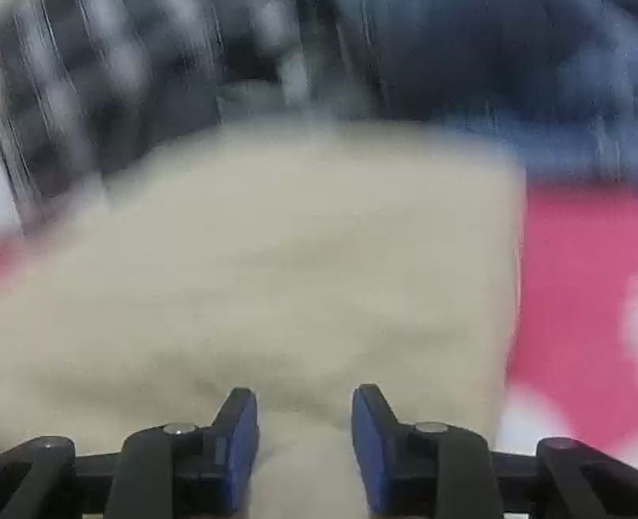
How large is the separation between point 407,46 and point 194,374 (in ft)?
0.893

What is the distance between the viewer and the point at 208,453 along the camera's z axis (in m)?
0.097

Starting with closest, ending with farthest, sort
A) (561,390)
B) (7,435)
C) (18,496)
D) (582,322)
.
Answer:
(18,496)
(7,435)
(561,390)
(582,322)

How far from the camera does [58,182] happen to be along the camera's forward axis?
433mm

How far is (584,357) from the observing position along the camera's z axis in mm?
202

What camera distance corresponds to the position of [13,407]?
14.0 cm

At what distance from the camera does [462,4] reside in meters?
0.332

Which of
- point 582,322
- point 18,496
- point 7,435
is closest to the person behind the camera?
point 18,496

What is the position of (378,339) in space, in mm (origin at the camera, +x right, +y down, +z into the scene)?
(17, 23, 167)

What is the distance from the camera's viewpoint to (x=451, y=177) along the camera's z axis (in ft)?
0.888

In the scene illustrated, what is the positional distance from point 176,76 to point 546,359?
0.347m

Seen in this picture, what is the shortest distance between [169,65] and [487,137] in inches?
9.94

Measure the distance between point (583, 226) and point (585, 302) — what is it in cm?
7.2

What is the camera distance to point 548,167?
32.0cm

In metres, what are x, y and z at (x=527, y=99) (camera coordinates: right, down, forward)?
(0.135, -0.103, 0.357)

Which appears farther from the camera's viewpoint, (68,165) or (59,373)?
(68,165)

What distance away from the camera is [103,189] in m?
0.456

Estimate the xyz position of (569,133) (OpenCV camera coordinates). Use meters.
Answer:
(0.156, -0.079, 0.339)

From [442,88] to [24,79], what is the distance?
34.2 cm

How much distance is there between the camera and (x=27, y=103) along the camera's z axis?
437mm

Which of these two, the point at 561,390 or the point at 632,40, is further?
the point at 632,40

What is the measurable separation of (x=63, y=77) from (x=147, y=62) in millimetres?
73

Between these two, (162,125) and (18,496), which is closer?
(18,496)
